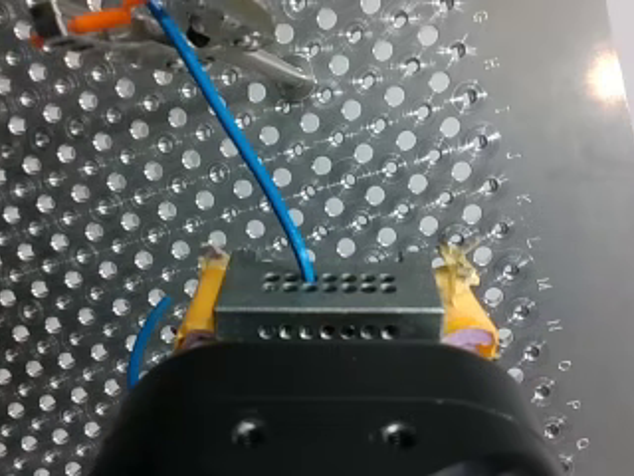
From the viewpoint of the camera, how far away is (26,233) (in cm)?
31.2

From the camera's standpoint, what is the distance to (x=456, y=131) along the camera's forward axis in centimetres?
28.5

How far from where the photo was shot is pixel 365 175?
288 mm

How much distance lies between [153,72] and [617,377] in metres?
0.27

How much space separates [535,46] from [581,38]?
0.066 ft

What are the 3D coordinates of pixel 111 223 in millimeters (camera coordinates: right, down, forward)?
(-103, -7, 305)

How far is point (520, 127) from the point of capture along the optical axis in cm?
28.4

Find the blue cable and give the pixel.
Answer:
(236, 139)

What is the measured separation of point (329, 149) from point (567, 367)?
0.533ft

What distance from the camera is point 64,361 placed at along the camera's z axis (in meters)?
0.32

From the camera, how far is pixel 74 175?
30.4cm

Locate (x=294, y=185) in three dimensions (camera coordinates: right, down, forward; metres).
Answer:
(-0.011, -0.026, 0.292)

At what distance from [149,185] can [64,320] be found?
0.09 metres

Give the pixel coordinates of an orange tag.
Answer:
[96, 18]

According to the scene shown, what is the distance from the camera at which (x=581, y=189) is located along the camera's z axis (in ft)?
0.93

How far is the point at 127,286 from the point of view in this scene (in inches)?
12.22

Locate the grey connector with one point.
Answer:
(325,302)
